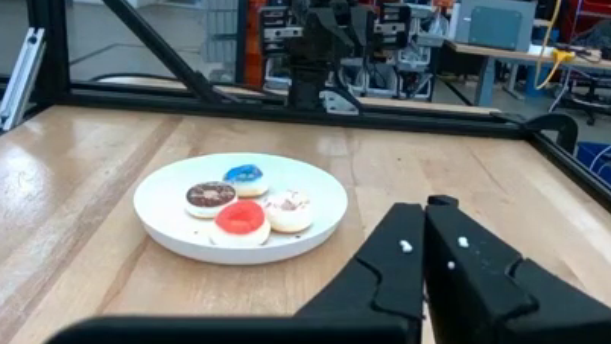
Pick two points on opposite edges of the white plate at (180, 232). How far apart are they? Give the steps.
Physical size ≈ 18.6 cm
Edges: (136, 209), (345, 209)
Size in the image = 345 − 136 = 209 px
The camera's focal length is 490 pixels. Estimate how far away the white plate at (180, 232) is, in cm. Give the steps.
Depth = focal length × physical size / size in the image = 490 × 18.6 / 209 = 43.6 cm
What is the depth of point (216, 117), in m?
0.75
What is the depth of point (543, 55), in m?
2.35
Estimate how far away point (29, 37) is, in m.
0.67
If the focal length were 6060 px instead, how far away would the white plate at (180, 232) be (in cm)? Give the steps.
Depth = focal length × physical size / size in the image = 6060 × 18.6 / 209 = 539.3 cm
